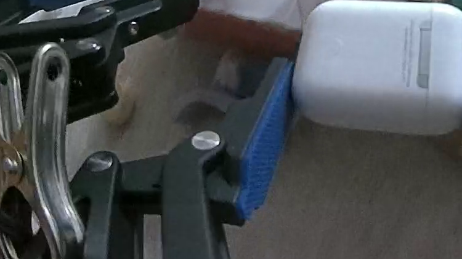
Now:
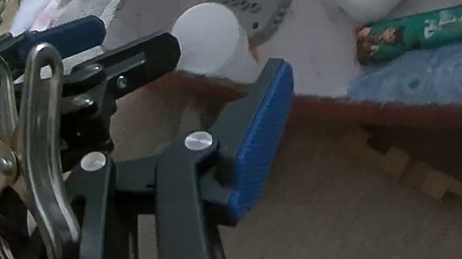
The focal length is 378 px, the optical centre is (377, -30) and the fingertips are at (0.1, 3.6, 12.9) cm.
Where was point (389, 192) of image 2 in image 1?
[423, 153]
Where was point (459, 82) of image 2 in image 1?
out of view
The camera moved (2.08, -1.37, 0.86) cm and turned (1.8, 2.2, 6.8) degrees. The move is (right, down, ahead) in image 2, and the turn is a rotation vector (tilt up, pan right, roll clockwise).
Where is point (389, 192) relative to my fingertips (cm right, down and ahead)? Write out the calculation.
Match in image 1: (423, 153)
Lens distortion: too large to triangulate
Depth ≈ 15.1 cm
Right of the camera ≈ 0.5 cm
Down from the camera ≈ 10.1 cm
Offset = (right, down, depth) - fingertips = (0.5, 10.1, 15.1) - (0.1, 3.6, 12.9) = (0.4, 6.5, 2.2) cm
Would the fingertips close on that exact spot? no
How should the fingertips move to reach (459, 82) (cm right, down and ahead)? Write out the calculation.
Match in image 1: out of view, so can't triangulate
Depth ≈ 16.2 cm
Right of the camera ≈ 3.7 cm
Down from the camera ≈ 5.1 cm
Offset = (right, down, depth) - fingertips = (3.7, 5.1, 16.2) - (0.1, 3.6, 12.9) = (3.6, 1.5, 3.3) cm
Would the fingertips close on that exact spot? no
